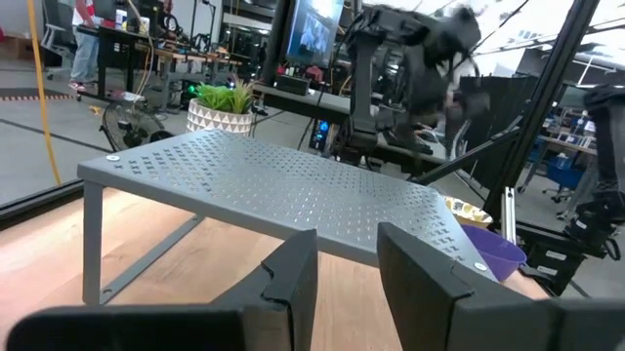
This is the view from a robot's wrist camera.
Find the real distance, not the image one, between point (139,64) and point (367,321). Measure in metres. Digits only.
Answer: 4.253
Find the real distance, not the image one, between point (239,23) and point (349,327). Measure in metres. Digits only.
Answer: 4.463
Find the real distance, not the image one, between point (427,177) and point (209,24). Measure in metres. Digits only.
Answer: 4.084
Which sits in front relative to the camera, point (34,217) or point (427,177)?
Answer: point (34,217)
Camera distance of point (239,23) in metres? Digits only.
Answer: 4.095
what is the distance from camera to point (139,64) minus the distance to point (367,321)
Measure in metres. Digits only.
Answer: 3.354
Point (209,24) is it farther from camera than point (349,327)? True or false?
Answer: true
